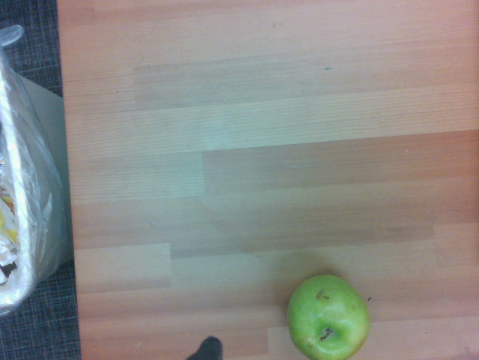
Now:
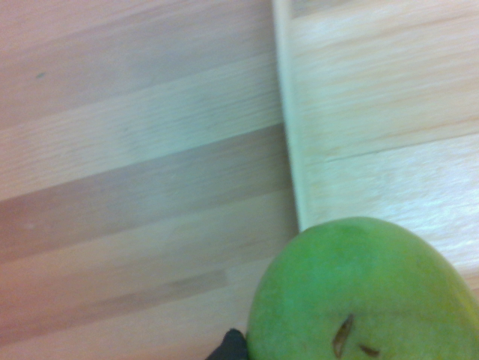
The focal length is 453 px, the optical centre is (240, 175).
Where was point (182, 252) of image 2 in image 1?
[402, 208]
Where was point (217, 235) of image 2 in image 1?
[431, 199]
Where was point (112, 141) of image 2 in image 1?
[368, 120]
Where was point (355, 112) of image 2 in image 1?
out of view
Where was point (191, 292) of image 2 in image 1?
[404, 240]
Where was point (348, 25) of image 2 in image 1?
out of view
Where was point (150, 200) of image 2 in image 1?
[386, 165]
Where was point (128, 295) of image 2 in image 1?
[355, 234]
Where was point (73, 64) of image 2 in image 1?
[354, 66]
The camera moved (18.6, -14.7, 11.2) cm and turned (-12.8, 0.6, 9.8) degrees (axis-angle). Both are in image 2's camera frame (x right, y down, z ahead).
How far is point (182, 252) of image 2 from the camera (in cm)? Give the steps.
In image 1: (402, 208)
Lens distortion: small
Corrected for the turn = (402, 208) rotated by (12.8, -0.6, -9.8) degrees = (394, 79)
Shift in x = 394 - 182 = 212 px
Pixels from centre = 394 - 240 = 154 px
Depth = (focal length * move right - pixels from centre * move ahead) / shift = (453 * 18.6 - 154 * 11.2) / 212 = (8425.8 - 1724.8) / 212 = 6701 / 212 = 31.6 cm
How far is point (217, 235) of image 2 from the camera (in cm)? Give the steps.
In image 1: (431, 199)
Lens distortion: small
Corrected for the turn = (431, 199) rotated by (12.8, -0.6, -9.8) degrees = (422, 64)
Shift in x = 422 - 217 = 205 px
Pixels from centre = 422 - 240 = 182 px
Depth = (focal length * move right - pixels from centre * move ahead) / shift = (453 * 18.6 - 182 * 11.2) / 205 = (8425.8 - 2038.4) / 205 = 6387.4 / 205 = 31.2 cm
